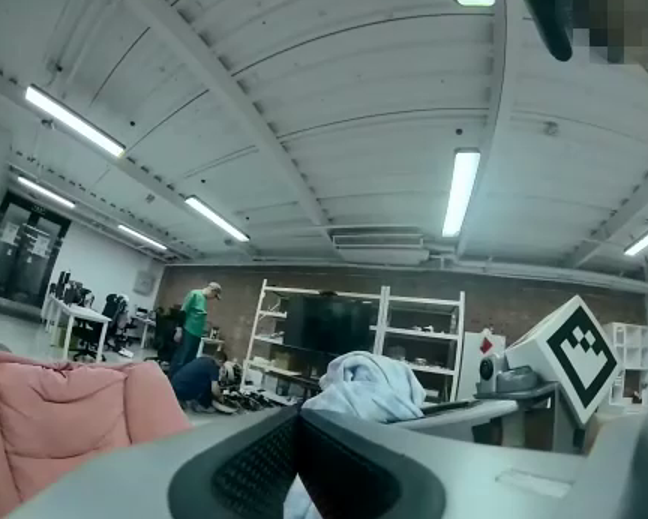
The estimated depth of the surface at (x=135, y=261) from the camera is 4.29 m.
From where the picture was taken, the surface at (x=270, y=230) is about 3.93 m away.
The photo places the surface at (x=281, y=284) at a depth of 4.42 m.
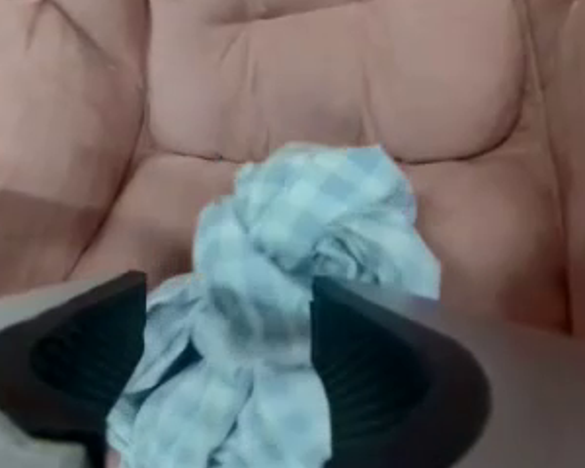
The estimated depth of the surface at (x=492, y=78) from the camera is 0.18 m.
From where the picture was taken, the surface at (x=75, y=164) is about 0.21 m away.
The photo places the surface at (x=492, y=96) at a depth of 0.19 m.
